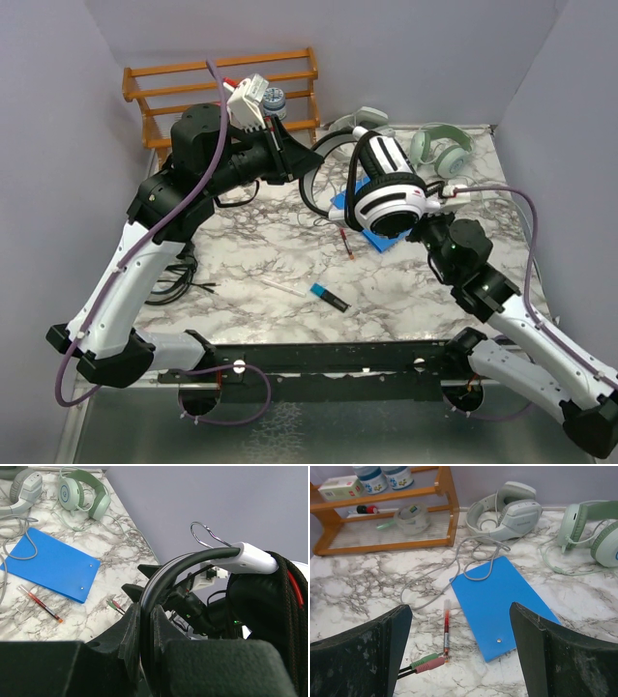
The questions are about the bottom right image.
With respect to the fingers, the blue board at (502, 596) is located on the right.
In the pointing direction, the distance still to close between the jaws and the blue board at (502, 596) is 0.170 m.
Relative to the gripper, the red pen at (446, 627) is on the left.
